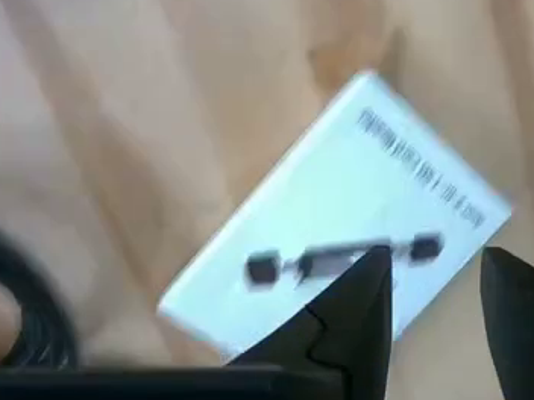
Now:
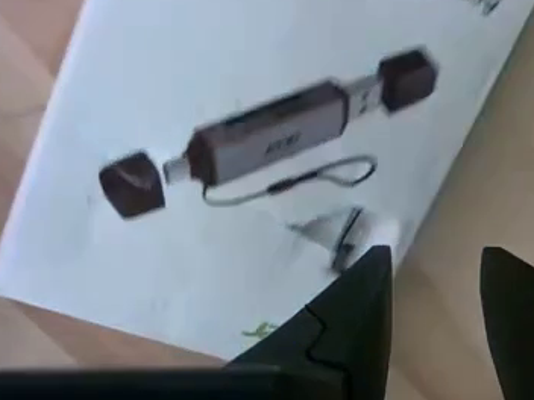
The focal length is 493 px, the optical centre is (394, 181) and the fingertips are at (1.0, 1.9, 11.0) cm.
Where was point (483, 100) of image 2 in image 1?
[460, 268]
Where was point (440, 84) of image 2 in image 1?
[442, 253]
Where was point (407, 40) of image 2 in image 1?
[431, 227]
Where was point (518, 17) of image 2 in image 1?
[490, 230]
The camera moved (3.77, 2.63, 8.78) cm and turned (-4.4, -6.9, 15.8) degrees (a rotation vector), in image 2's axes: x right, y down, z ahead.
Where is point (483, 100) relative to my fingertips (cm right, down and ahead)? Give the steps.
In image 1: (460, 268)
Lens distortion: small
Corrected for the turn = (460, 268) rotated by (4.4, 6.9, -15.8) degrees = (537, 202)
Shift in y = 202 - 100 = 102 px
Pixels from centre = 202 - 181 = 21 px
Depth = (focal length · move down - pixels from centre · move ahead) / shift = (493 · 2.63 - 21 · 8.78) / 102 = (1296.59 - 184.38) / 102 = 1112.21 / 102 = 10.9 cm
Right of the camera = (x - centre x) · depth / focal length = (483 - 394) · 10.9 / 493 = 2.0 cm
Down from the camera = (y - centre y) · depth / focal length = (100 - 181) · 10.9 / 493 = -1.8 cm
Offset = (right, down, depth) - fingertips = (2.0, -1.8, 10.9) - (1.0, 1.9, 11.0) = (1.0, -3.7, -0.1) cm
Between the fingers? no
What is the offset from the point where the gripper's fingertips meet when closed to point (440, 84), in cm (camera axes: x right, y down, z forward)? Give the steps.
In image 1: (442, 253)
Lens distortion: small
Corrected for the turn = (442, 253) rotated by (4.4, 6.9, -15.8) degrees = (515, 192)
Shift in y = 192 - 84 = 108 px
Pixels from centre = 192 - 181 = 11 px
Depth = (focal length · move down - pixels from centre · move ahead) / shift = (493 · 2.63 - 11 · 8.78) / 108 = (1296.59 - 96.58) / 108 = 1200.01 / 108 = 11.1 cm
Right of the camera = (x - centre x) · depth / focal length = (440 - 394) · 11.1 / 493 = 1.0 cm
Down from the camera = (y - centre y) · depth / focal length = (84 - 181) · 11.1 / 493 = -2.2 cm
Offset = (right, down, depth) - fingertips = (1.0, -2.2, 11.1) - (1.0, 1.9, 11.0) = (0.0, -4.1, 0.1) cm
Between the fingers? no
